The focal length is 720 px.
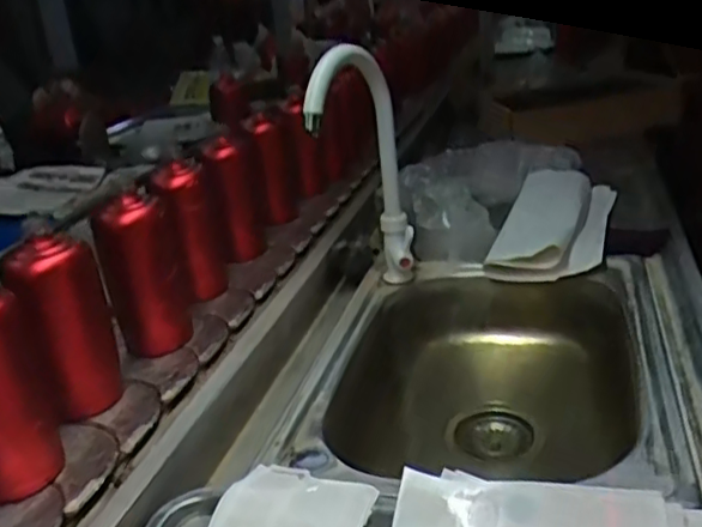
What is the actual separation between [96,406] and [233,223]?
14.49 inches

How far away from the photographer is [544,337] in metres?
0.909

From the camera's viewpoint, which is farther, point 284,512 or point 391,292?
point 391,292

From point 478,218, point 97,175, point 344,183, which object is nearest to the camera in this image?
point 478,218

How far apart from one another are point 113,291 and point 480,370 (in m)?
0.446

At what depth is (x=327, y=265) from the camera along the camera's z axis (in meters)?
0.955

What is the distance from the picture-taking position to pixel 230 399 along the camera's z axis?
2.392 ft

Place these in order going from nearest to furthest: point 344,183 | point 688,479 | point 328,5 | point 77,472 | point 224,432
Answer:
point 688,479
point 77,472
point 224,432
point 344,183
point 328,5

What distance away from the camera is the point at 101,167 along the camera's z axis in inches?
59.70

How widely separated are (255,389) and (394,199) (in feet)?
0.917

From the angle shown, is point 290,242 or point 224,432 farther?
point 290,242

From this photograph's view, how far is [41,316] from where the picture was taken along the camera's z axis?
2.132ft

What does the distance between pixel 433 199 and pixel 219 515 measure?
1.782 ft

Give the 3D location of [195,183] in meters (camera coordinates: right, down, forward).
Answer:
(-0.187, -0.096, 0.873)

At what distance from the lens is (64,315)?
2.195 ft

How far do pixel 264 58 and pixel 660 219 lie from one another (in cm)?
128.0

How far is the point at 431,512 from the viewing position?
53.9 cm

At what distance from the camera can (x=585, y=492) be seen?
0.523 meters

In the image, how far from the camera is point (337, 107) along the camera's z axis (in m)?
1.142

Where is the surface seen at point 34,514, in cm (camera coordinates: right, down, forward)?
(-25.1, 19.9, 57.4)

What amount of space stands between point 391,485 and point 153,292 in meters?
0.345

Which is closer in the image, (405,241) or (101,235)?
(101,235)

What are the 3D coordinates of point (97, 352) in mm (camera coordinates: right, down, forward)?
(-245, 86, 700)
